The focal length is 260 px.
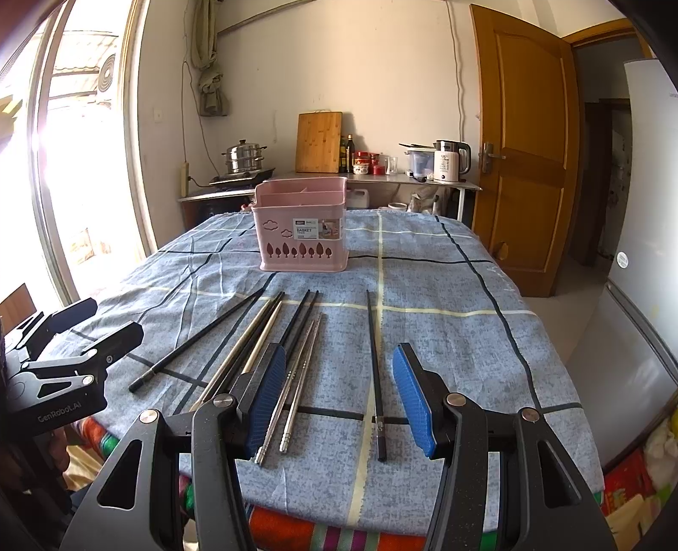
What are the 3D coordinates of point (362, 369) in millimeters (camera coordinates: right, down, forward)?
(22, 89, 239)

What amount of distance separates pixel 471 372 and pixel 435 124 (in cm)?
175.8

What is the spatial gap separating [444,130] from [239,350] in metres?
1.82

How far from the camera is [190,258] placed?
0.49m

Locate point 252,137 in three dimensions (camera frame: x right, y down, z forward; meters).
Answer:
(-0.636, -1.034, 1.689)

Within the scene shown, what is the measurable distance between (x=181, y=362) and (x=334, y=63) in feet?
6.34

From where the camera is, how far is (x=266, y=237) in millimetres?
412

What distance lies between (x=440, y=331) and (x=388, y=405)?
117 mm

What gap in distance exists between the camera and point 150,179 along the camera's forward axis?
119.1cm

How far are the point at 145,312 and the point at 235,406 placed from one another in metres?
0.36

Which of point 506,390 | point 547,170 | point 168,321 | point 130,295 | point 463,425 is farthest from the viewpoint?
point 547,170

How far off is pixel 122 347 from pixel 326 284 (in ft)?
0.94

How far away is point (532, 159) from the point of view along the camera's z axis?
3.724 feet

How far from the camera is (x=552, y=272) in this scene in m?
1.42

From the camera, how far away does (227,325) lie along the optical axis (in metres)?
0.30

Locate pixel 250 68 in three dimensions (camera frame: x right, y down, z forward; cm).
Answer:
(-65.1, -155.8, 142.4)

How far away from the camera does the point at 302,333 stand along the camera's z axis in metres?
0.29

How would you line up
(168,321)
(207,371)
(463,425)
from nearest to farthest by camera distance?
(463,425) < (207,371) < (168,321)

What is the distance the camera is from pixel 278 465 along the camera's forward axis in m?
0.15

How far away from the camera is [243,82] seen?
1.48 metres

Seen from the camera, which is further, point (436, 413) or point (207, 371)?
point (207, 371)

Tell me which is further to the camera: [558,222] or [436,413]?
[558,222]

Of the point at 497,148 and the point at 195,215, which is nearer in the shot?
the point at 497,148
